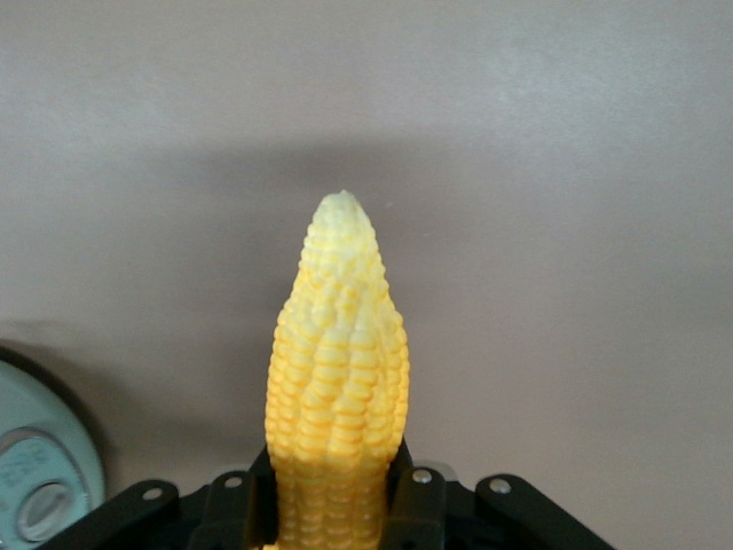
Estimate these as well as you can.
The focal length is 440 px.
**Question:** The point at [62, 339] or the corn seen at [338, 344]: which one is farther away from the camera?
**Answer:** point at [62, 339]

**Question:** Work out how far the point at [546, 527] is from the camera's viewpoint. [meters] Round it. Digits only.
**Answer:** 0.09

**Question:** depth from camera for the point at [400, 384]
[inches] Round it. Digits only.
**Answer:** 5

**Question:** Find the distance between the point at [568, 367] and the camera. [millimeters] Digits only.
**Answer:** 329

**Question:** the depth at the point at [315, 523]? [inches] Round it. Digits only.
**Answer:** 5

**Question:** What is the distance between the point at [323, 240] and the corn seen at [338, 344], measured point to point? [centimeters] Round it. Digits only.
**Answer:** 3

